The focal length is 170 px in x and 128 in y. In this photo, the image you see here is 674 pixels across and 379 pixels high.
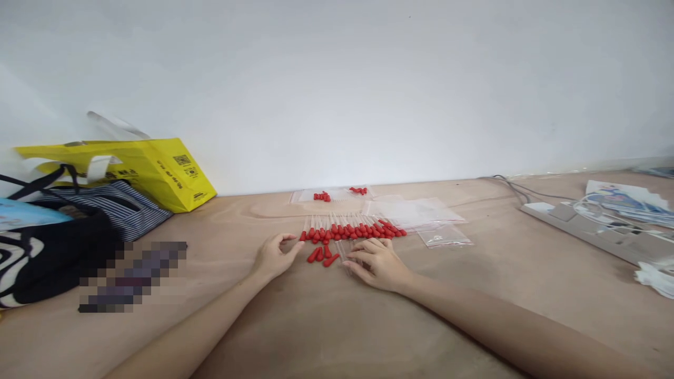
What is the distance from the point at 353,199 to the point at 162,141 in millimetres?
626

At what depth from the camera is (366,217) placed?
0.47 metres

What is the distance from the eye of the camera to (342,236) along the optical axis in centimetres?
39.4

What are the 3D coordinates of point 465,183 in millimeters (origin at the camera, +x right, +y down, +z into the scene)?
(494, -31, 679)

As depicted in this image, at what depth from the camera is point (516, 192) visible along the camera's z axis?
607mm

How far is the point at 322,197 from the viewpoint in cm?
59.0

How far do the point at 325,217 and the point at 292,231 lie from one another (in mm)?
100

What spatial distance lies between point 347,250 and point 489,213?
0.44 meters

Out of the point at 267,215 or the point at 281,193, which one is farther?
the point at 281,193

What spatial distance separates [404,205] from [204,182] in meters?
0.71

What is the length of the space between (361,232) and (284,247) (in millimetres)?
184

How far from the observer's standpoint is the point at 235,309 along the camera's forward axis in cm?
24.0

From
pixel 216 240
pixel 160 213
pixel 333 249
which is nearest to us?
pixel 333 249

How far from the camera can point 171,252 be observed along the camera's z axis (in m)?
0.37

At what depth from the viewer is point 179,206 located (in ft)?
1.72

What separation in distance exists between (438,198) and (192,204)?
2.683ft

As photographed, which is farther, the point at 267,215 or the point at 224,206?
the point at 224,206

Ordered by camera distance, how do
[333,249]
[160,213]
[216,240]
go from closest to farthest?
[333,249], [216,240], [160,213]

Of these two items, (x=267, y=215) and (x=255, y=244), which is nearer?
(x=255, y=244)

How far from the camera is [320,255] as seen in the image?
0.34m

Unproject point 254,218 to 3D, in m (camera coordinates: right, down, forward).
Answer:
(-0.272, 0.118, 0.501)

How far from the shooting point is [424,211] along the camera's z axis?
1.593 ft

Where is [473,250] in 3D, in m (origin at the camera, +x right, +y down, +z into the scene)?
(0.271, 0.171, 0.352)
